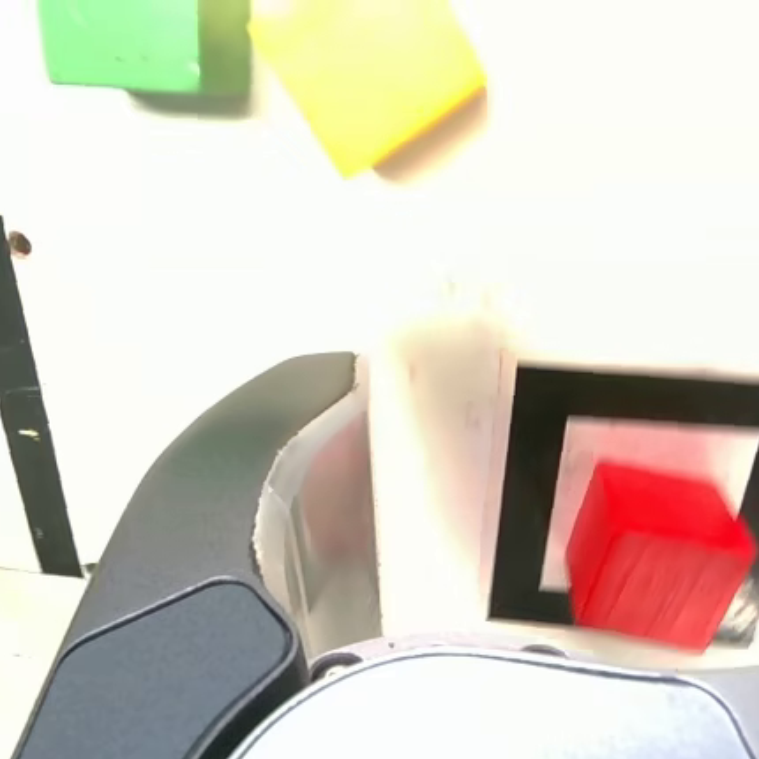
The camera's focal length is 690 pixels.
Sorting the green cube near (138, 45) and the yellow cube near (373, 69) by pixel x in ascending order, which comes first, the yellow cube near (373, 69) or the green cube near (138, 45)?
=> The green cube.
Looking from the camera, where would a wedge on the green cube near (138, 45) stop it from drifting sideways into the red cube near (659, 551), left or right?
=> Right.
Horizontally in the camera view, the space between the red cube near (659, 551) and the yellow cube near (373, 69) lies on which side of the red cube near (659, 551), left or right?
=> Left.
